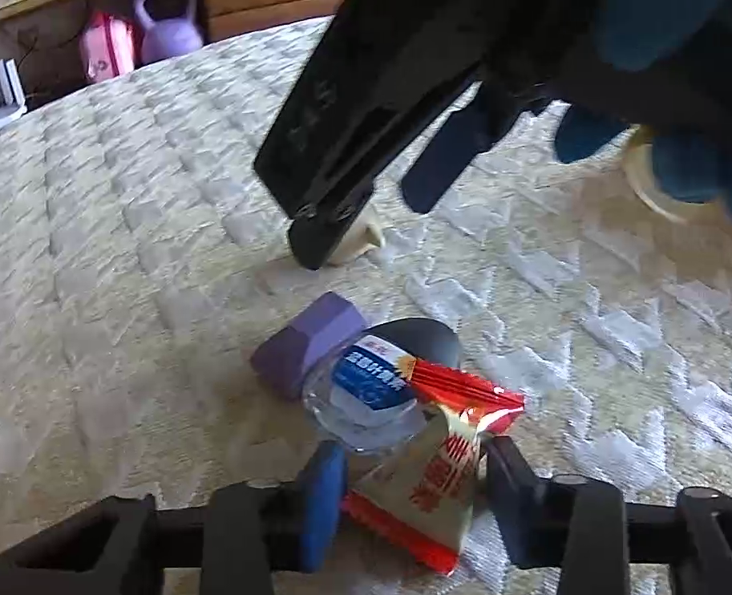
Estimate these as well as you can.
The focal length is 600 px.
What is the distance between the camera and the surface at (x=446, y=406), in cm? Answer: About 14.9 centimetres.
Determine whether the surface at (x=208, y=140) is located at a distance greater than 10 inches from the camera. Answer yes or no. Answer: Yes.
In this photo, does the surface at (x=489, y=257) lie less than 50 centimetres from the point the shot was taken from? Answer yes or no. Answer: Yes.
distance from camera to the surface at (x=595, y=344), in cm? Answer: About 20.0 centimetres.
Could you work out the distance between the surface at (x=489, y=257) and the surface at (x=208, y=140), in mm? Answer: About 208 millimetres.
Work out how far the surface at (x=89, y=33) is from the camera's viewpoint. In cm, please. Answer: About 137.2 centimetres.
